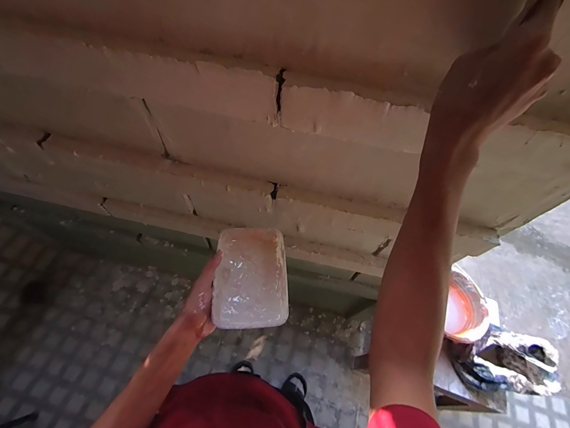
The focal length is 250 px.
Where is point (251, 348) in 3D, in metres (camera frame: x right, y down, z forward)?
(-0.184, 0.731, 1.385)

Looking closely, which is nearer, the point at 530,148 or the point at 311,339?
the point at 530,148

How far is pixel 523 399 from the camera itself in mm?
1333

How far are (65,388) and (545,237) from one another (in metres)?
3.079

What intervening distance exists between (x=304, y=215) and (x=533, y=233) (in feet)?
7.145

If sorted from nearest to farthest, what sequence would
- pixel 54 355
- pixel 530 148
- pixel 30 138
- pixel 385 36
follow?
pixel 385 36 < pixel 530 148 < pixel 30 138 < pixel 54 355

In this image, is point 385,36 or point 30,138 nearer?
point 385,36

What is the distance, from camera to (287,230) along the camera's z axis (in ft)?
2.562

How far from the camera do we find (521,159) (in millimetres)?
383

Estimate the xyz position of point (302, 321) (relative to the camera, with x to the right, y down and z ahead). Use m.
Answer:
(0.100, 0.623, 1.466)

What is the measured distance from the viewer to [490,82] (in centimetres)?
21.7

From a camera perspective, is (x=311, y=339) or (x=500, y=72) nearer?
(x=500, y=72)

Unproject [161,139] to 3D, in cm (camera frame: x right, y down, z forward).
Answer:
(-28.7, -17.3, 58.8)

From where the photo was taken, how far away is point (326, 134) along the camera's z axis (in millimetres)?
421

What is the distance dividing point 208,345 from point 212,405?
3.546 feet

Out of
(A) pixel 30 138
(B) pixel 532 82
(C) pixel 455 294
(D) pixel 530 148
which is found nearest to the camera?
(B) pixel 532 82

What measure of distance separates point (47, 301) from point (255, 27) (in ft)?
5.696

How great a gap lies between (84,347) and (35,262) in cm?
52.3

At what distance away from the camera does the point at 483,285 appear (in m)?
1.714

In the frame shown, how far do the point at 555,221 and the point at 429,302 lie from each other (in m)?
2.548

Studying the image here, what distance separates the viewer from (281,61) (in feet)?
1.241

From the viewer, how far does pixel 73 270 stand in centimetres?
141.6

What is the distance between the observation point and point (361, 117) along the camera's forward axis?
38.4cm
